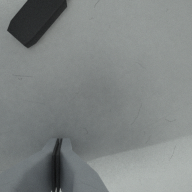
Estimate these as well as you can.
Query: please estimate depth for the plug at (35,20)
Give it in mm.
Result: ~95 millimetres
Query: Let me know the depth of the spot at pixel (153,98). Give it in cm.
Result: ~11.6 centimetres
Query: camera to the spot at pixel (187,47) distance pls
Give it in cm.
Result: ~11.6 centimetres
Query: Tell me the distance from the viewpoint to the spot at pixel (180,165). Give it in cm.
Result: ~12.1 centimetres
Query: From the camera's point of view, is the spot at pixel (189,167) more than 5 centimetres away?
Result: Yep
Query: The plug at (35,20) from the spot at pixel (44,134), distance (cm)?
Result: ~7.3 centimetres
